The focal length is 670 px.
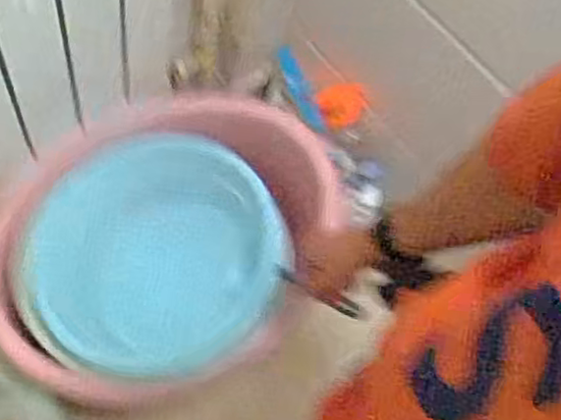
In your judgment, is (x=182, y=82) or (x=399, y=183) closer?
(x=182, y=82)

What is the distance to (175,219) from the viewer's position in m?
1.036

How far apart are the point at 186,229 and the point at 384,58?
2.241 ft

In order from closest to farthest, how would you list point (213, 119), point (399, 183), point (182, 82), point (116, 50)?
point (116, 50), point (213, 119), point (182, 82), point (399, 183)

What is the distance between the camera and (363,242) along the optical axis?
704 mm

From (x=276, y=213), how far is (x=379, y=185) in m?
0.428

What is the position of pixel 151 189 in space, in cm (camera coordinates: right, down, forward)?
(-20.0, -3.1, 102.8)

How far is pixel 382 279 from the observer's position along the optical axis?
67.3 centimetres

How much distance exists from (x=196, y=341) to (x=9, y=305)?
28.8 cm

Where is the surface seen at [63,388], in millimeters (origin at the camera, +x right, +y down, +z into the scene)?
(-327, 270, 977)

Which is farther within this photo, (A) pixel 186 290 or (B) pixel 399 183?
(B) pixel 399 183

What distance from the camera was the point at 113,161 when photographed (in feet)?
3.318

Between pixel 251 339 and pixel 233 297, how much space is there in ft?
0.221

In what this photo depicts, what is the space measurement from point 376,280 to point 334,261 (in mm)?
53

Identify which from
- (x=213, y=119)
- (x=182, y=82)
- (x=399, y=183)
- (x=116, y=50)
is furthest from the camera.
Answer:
(x=399, y=183)

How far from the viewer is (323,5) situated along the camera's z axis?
137.8cm

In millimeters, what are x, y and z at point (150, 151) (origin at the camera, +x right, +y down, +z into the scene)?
(-201, -91, 1025)

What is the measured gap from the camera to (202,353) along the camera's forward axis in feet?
3.247

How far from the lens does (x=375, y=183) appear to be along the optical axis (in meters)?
1.428

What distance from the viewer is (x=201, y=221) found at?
1.046m

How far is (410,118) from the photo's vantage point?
143.7 centimetres

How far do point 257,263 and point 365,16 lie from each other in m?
0.638

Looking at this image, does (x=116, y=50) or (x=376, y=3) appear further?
(x=376, y=3)
